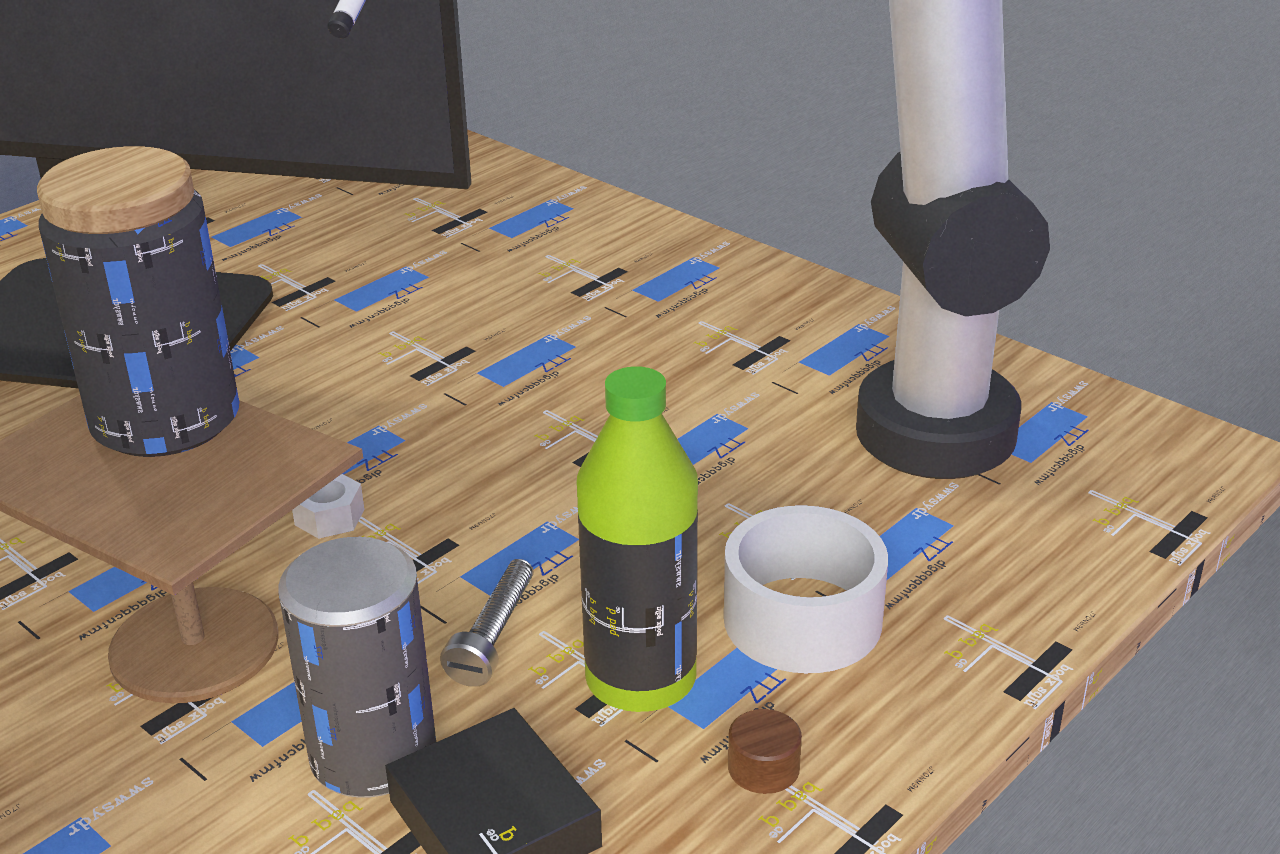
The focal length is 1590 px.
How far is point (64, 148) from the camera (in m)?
1.126
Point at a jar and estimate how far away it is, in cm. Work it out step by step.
Position in the image: (138, 299)
Opposite edges: (107, 148), (168, 454)
Apparent size = sqrt((168 - 107)**2 + (454 - 148)**2) = 312 px
Actual size ~ 15.8 cm
Distance from the camera = focal length * actual size / apparent size = 1590 * 15.8 / 312 = 80.5 cm
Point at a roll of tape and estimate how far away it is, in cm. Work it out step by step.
Position in the image: (804, 620)
Opposite edges: (724, 589), (885, 589)
Apparent size = 885 - 724 = 161 px
Actual size ~ 8.8 cm
Distance from the camera = focal length * actual size / apparent size = 1590 * 8.8 / 161 = 86.9 cm
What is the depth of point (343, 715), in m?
0.773
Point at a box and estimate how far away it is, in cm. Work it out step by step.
Position in the image: (493, 794)
Opposite edges: (417, 840), (568, 772)
Apparent size = sqrt((568 - 417)**2 + (840 - 772)**2) = 166 px
Actual size ~ 7.9 cm
Distance from the camera = focal length * actual size / apparent size = 1590 * 7.9 / 166 = 75.7 cm
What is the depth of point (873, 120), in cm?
353.2
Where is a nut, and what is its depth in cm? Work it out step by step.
Position in the image: (331, 508)
Opposite edges: (307, 531), (361, 492)
Apparent size = sqrt((361 - 307)**2 + (531 - 492)**2) = 67 px
Actual size ~ 4.1 cm
Distance from the camera = focal length * actual size / apparent size = 1590 * 4.1 / 67 = 97.3 cm
